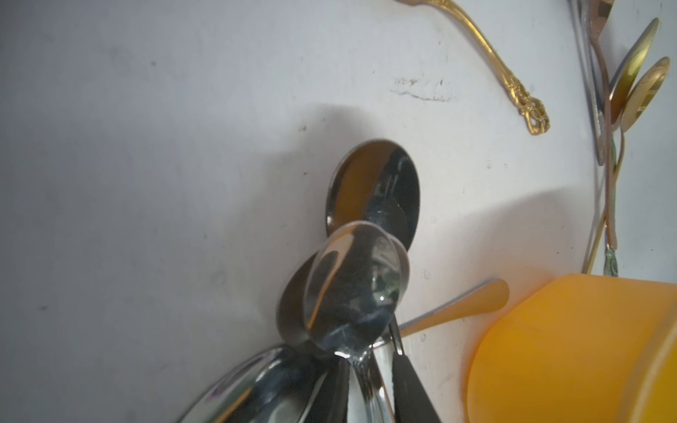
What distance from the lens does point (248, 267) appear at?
83 mm

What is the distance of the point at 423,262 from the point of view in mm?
119

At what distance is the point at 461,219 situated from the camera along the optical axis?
13.1cm

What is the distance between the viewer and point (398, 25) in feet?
0.348

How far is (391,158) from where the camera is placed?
0.094 m

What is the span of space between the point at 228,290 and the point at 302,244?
2.8cm

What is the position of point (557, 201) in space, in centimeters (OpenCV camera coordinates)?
(14.9, -1.9, 18.0)

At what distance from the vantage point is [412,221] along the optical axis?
102 millimetres

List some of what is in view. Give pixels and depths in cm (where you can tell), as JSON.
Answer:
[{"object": "topmost silver spoon", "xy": [355, 282]}, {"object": "box", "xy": [571, 348], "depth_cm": 10.8}]

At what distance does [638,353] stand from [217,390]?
6.25 inches

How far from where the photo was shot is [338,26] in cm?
9.3

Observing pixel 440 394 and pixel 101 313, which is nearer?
pixel 101 313

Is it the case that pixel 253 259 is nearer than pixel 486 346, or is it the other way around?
pixel 253 259

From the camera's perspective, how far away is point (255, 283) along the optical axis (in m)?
0.084

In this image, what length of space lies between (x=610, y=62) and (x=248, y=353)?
33.6 centimetres

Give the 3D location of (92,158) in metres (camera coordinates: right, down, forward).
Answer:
(-0.072, -0.017, 0.064)

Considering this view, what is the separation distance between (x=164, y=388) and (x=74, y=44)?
0.302ft

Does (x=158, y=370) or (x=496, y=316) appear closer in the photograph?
(x=158, y=370)
